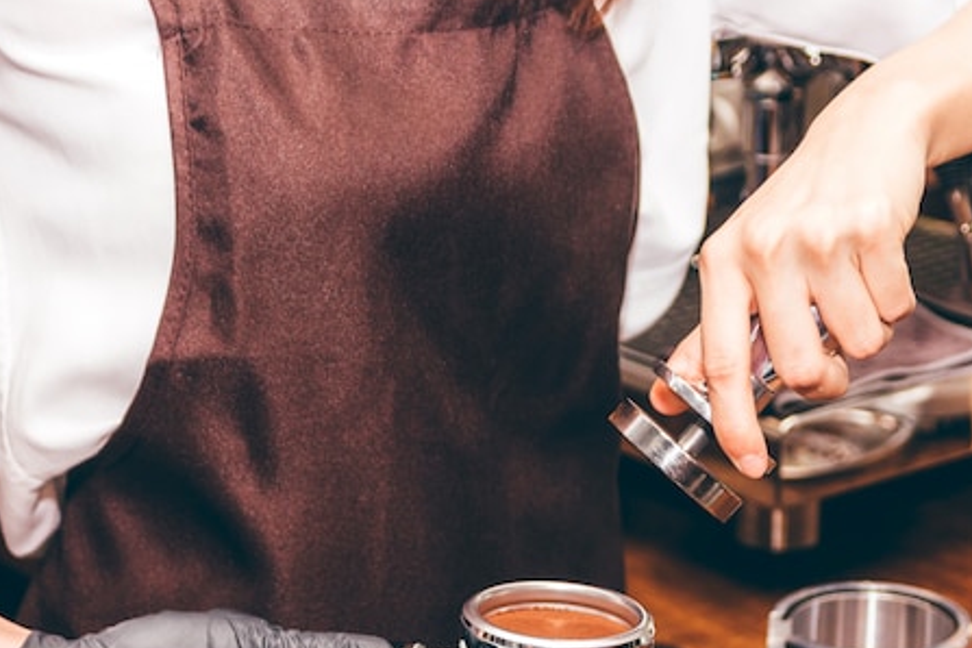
Q1. Does the metal tamper fit in 40mm of space side to side? Yes or no?
A1. No.

Q2. Which one is farther, camera-wise: the espresso machine or the metal tamper?
A2. The espresso machine.

